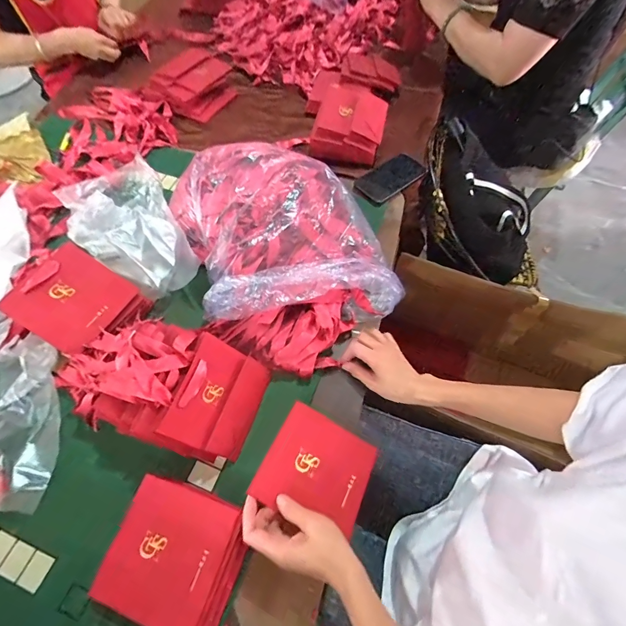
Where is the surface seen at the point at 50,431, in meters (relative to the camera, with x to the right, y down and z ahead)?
(-0.388, 0.176, 0.514)

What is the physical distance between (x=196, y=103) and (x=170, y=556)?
0.909 meters

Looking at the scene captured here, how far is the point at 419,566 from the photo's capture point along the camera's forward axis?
1.474ft

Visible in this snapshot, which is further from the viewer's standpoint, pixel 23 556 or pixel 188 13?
pixel 188 13

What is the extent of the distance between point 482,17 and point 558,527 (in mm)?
1340

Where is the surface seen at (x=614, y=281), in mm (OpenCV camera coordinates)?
(1023, -108, 1180)

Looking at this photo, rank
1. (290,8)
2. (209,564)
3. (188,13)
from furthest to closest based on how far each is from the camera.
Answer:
(188,13) → (290,8) → (209,564)

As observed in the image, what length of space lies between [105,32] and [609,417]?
1.350m

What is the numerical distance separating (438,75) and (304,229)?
862mm

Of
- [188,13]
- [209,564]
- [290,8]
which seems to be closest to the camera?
[209,564]

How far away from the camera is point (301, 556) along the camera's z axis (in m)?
0.375

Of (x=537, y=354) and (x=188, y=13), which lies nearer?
(x=537, y=354)

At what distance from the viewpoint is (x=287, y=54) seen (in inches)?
35.84

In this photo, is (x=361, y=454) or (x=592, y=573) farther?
(x=361, y=454)

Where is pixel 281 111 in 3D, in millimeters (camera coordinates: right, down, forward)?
(-79, -510, 877)

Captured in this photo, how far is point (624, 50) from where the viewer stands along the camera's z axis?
0.997 metres

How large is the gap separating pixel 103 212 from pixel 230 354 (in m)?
0.375

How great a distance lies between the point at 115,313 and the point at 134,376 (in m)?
0.175

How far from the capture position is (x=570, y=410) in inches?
17.40

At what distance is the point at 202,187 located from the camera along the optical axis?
1.810 feet

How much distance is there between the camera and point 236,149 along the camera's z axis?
22.98 inches

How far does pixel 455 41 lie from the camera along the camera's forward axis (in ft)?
2.759

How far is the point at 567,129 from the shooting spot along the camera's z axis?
87.9cm
